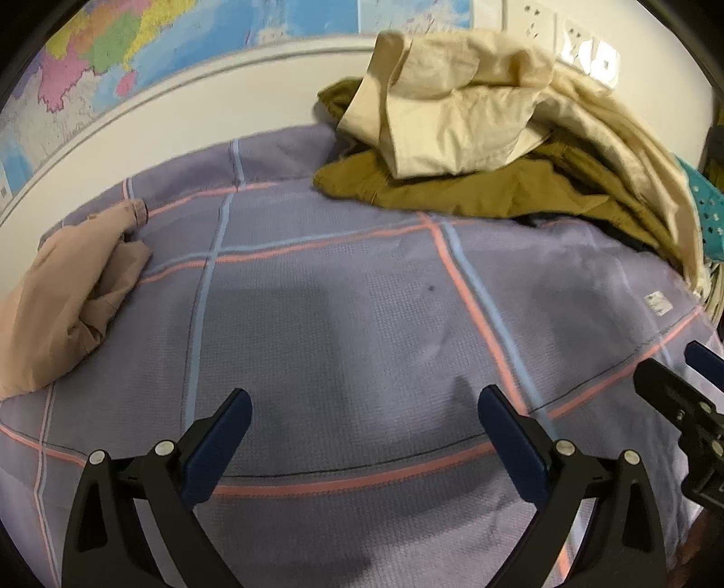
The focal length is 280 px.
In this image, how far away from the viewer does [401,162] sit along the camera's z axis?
0.181 metres

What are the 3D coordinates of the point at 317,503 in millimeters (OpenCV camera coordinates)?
(-19, 81, 95)

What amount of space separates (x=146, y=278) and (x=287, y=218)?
0.431 feet

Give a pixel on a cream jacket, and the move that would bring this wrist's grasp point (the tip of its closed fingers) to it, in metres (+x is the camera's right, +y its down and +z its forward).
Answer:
[452,121], offset (0.070, -0.182, 0.041)

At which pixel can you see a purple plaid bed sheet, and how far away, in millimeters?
(362, 316), 153 millimeters

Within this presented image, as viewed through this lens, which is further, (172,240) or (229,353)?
(172,240)

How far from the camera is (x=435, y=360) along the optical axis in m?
0.136

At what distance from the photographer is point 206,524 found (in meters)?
0.083

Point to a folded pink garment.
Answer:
(68, 308)

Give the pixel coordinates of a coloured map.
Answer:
(135,54)

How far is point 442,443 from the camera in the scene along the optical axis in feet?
0.362

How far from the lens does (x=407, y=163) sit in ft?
0.598

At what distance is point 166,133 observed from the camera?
8.45 inches

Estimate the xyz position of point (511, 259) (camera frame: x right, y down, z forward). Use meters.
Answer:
(0.109, -0.037, 0.181)

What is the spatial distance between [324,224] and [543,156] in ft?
0.693

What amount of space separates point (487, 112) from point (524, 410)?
0.208m

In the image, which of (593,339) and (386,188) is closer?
(593,339)

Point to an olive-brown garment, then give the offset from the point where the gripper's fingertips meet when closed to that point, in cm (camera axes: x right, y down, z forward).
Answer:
(475, 190), offset (9.2, -13.2, 6.7)

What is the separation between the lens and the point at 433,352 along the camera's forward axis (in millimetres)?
139

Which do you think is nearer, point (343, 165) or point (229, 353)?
point (229, 353)

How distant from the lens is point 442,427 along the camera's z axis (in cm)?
11.5

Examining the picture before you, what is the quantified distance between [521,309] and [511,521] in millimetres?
124
